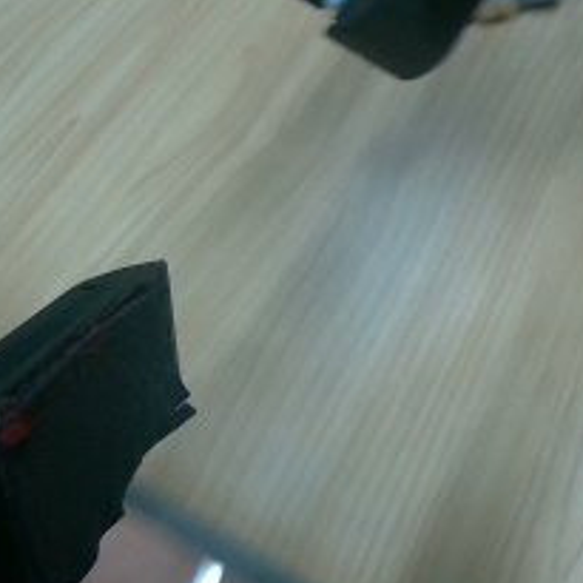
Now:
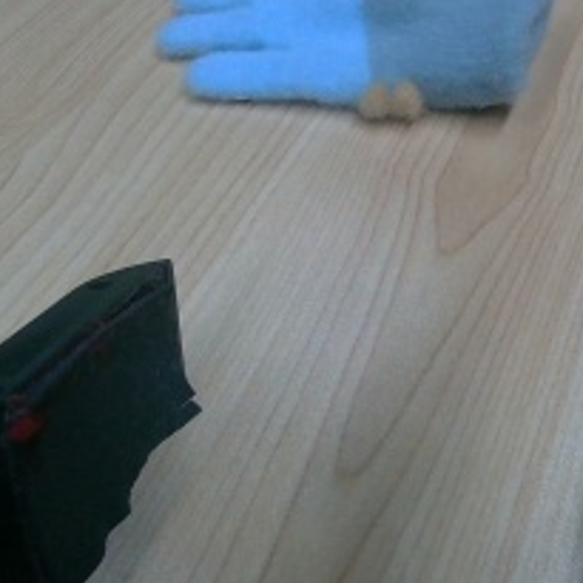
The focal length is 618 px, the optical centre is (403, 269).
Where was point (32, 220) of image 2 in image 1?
[371, 246]
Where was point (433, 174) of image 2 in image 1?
out of view
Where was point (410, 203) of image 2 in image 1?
out of view
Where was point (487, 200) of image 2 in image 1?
out of view
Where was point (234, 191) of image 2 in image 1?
[507, 232]
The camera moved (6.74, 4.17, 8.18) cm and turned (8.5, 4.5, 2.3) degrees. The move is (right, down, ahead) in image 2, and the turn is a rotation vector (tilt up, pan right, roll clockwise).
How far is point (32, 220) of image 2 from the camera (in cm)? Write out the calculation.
In image 1: (371, 246)
Lens distortion: small
Without the rotation = (371, 246) rotated by (-8.5, -4.5, -2.3) degrees = (323, 340)
Shift in x = 323 - 32 = 291 px
Pixels from centre = 323 - 403 = -80 px
Depth = (focal length * move right - pixels from centre * move ahead) / shift = (618 * 6.74 - (-80) * 8.18) / 291 = (4165.32 - (-654.4)) / 291 = 4819.72 / 291 = 16.6 cm
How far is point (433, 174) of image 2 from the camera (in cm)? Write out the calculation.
In image 1: out of view, so can't triangulate
Depth by eye ~ 16.5 cm
